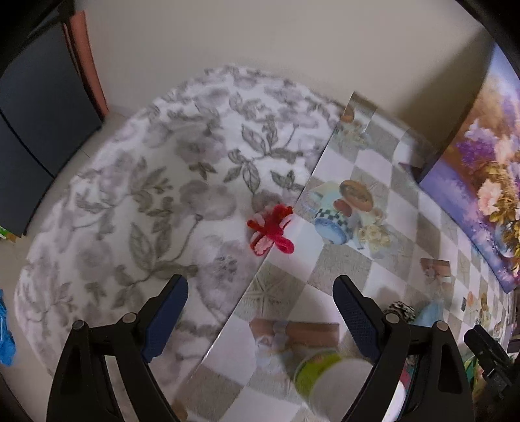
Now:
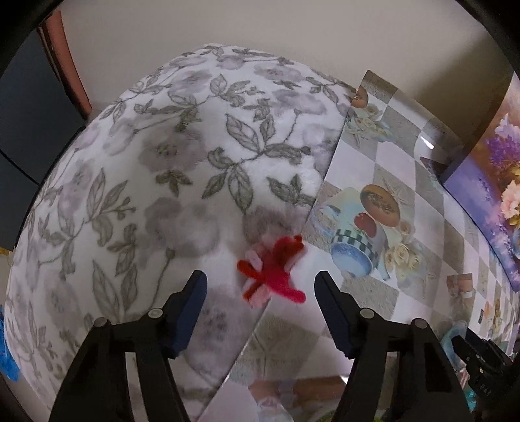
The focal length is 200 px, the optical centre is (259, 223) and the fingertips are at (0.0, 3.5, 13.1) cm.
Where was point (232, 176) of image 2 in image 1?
[245, 169]
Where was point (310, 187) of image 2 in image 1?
[301, 179]
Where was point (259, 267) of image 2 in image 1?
[262, 223]
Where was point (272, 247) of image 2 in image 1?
[272, 211]
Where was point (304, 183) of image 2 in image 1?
[297, 176]
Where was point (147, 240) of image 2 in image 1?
[180, 208]
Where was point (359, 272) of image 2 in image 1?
[337, 240]
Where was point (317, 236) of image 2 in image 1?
[305, 212]
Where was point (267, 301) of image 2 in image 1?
[267, 252]
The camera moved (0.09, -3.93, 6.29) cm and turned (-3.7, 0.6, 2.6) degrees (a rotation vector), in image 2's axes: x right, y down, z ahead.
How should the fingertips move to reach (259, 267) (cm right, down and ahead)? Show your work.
In image 1: (262, 223)
Lens distortion: small
Corrected for the turn = (262, 223) rotated by (3.7, -0.6, -2.6) degrees = (260, 210)
Shift in y = 210 - 267 = -57 px
Pixels from centre = 210 - 223 = -13 px
Depth = (focal length * move down - pixels from centre * move ahead) / shift = (200 * (-3.93) - (-13) * 6.29) / (-57) = (-786 - (-81.77)) / (-57) = -704.23 / (-57) = 12.4 cm
Right of the camera = (x - centre x) * depth / focal length = (259 - 259) * 12.4 / 200 = 0.0 cm
Down from the camera = (y - centre y) * depth / focal length = (267 - 223) * 12.4 / 200 = 2.7 cm
From the fingertips = (right, down, depth) - fingertips = (0.0, 2.7, 12.4) - (0.0, 3.5, 13.1) = (0.0, -0.8, -0.7) cm
Between the fingers? yes
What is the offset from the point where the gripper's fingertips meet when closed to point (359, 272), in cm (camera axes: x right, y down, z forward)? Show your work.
In image 1: (337, 240)
Lens distortion: too large to triangulate
Estimated depth: about 14.8 cm
Right of the camera: about 8.4 cm
Down from the camera: about 4.1 cm
From the fingertips = (right, down, depth) - fingertips = (8.4, 4.1, 14.8) - (0.0, 3.5, 13.1) = (8.4, 0.6, 1.7) cm
Between the fingers? no
